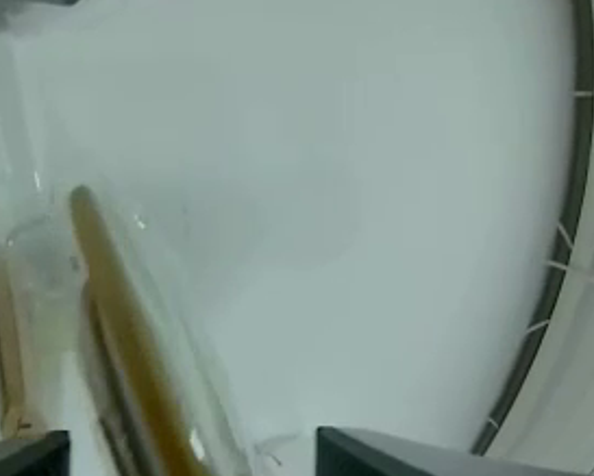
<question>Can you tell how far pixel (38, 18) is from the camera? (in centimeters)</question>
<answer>30.6 cm</answer>
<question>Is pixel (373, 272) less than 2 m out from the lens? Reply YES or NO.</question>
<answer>YES</answer>
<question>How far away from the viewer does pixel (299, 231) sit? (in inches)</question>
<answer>24.4 in</answer>
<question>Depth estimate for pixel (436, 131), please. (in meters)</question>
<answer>0.764 m</answer>
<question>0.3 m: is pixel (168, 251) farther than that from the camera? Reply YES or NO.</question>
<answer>YES</answer>
